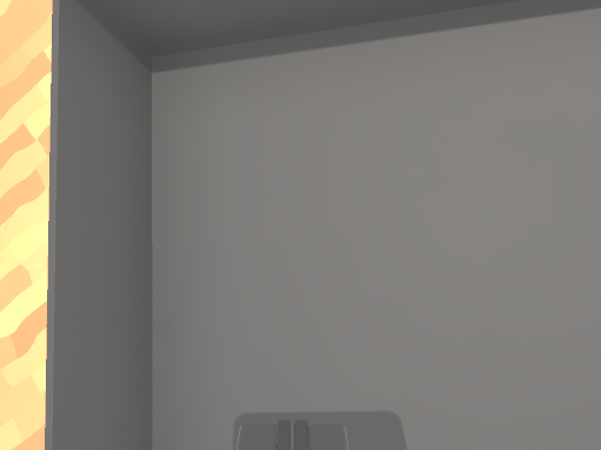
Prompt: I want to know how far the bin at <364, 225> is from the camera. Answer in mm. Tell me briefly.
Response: Its depth is about 207 millimeters.

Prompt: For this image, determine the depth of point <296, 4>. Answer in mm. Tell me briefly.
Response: That's 197 millimeters.

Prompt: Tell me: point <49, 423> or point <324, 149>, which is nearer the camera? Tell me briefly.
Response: Closer: point <49, 423>

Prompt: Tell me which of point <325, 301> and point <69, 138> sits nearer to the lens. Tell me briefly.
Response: Point <69, 138>, I think.

